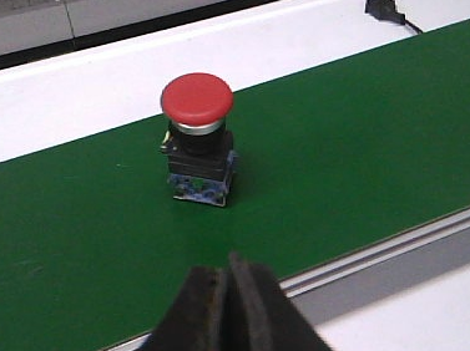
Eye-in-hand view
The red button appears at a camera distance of 304 mm.
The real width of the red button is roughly 36 mm.
